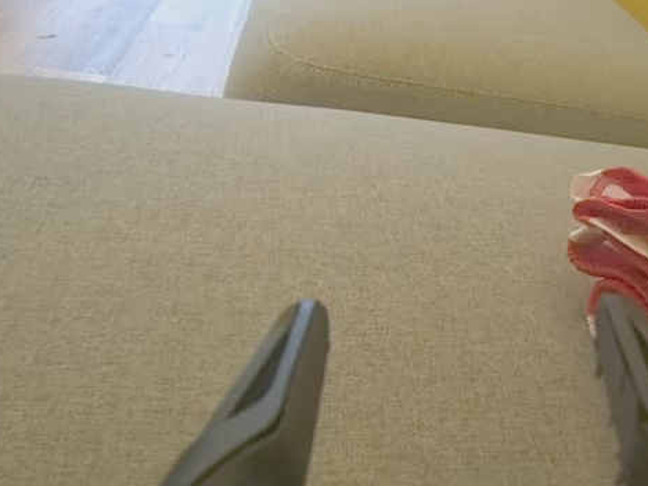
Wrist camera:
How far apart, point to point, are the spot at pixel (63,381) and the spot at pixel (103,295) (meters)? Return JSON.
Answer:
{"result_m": 0.046}
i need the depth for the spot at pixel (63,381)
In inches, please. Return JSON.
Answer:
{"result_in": 10.1}
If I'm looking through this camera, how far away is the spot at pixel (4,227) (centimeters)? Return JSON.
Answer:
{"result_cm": 32.6}
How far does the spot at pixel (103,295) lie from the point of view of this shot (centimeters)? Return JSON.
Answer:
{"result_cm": 29.2}
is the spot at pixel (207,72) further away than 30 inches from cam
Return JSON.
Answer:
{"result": true}
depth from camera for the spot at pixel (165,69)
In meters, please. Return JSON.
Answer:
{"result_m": 1.442}
